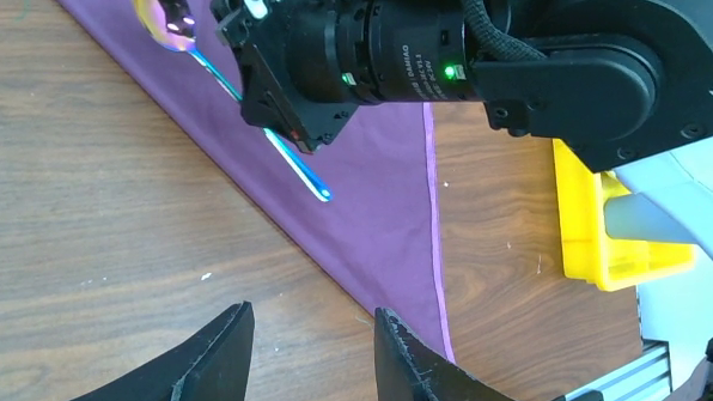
Input: Compute the distance along the gripper's forward axis from the finger tips to the spoon. Give it in cm. Leave out the unit.
Output: 23.0
Input: My fingers vs the spoon: how far apart, left to right? Give it in cm. Leave out the unit. Positive means right.
Output: -10.4
Input: Can you see if the plain plum-purple cloth napkin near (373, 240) is left of the fingertips?
Output: No
Input: find the forward offset of the plain plum-purple cloth napkin from the fingertips along the gripper's pointing direction
Give it in cm. Leave out the unit.
Output: 22.2
